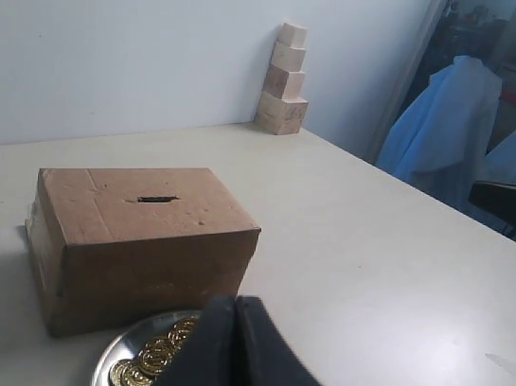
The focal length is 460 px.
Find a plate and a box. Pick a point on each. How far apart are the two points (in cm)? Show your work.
Plate: at (105, 363), depth ≈ 39.8 cm
Box: at (142, 241), depth ≈ 40.7 cm
Offset across the image ≈ 10.7 cm
Depth offset = 40.7 - 39.8 = 0.9 cm
Total distance = sqrt(offset across the image^2 + depth offset^2) = sqrt(10.7^2 + 0.9^2) = 10.7 cm
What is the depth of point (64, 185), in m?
0.45
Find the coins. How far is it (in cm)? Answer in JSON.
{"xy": [149, 359], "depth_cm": 41.4}
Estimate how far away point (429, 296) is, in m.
0.63
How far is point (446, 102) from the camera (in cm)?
134.7
